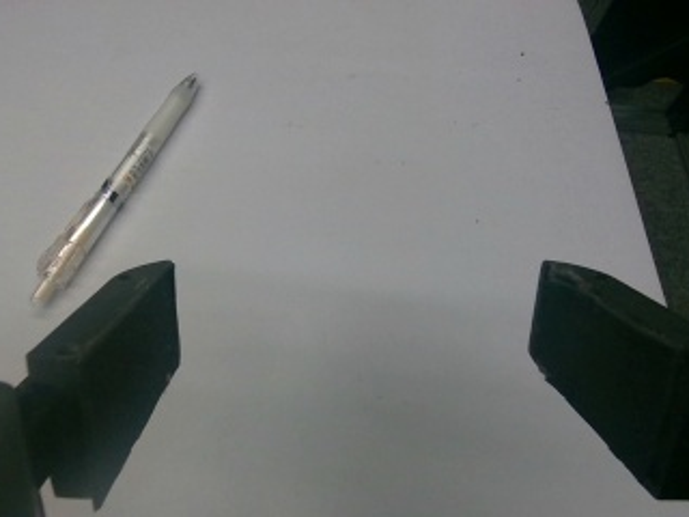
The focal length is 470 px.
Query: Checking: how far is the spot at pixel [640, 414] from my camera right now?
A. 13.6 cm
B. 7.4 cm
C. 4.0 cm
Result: B.
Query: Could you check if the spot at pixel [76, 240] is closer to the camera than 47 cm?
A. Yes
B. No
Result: A.
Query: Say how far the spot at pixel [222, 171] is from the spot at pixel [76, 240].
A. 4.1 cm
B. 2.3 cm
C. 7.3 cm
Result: C.
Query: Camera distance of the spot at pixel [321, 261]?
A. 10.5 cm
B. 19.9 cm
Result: B.
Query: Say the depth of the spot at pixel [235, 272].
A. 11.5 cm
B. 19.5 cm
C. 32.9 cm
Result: B.
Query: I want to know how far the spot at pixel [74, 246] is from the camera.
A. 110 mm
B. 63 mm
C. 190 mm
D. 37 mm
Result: C.
